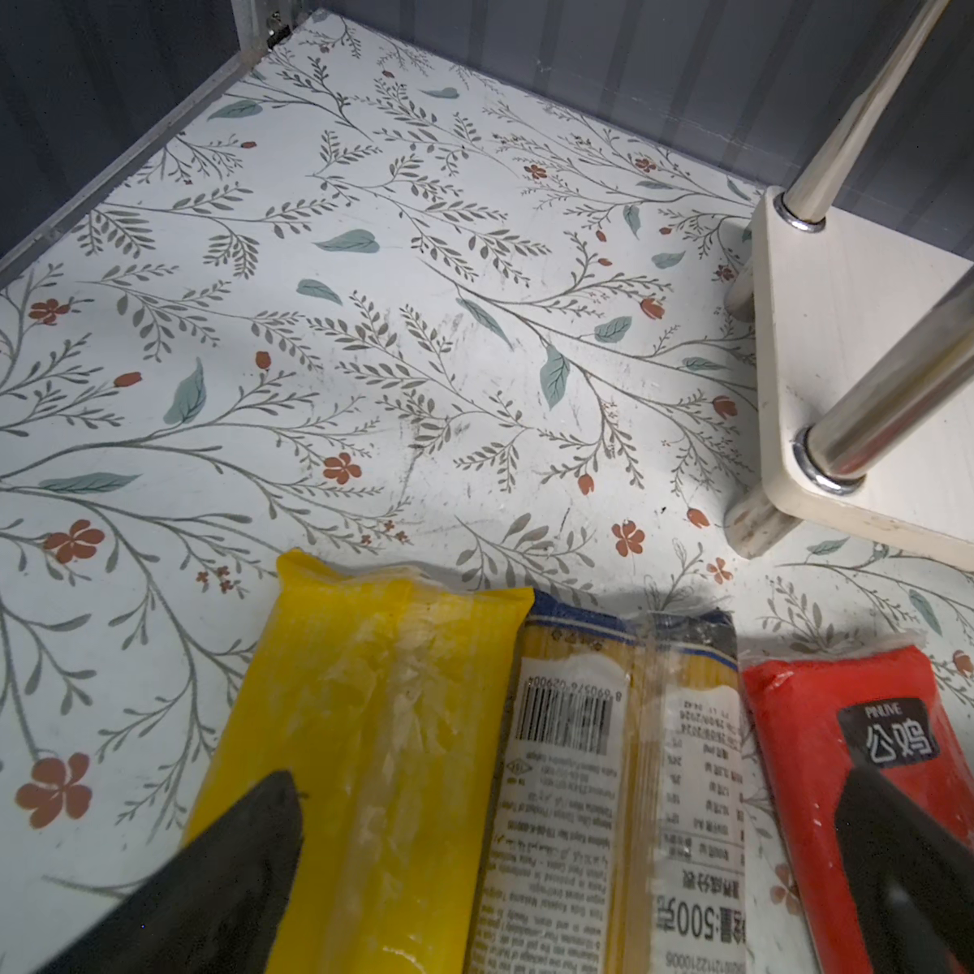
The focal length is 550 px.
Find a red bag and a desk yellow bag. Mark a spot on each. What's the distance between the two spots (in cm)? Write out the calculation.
Red bag: pixel (830, 708), depth ≈ 20.5 cm
Desk yellow bag: pixel (376, 684), depth ≈ 17.0 cm
Difference in the image plane ≈ 15.9 cm
Depth difference = 20.5 - 17.0 = 3.5 cm
Distance = sqrt(difference in the image plane^2 + depth difference^2) = sqrt(15.9^2 + 3.5^2) = 16.3 cm
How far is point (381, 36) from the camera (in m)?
0.404
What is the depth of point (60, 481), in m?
0.200
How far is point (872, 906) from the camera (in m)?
0.085
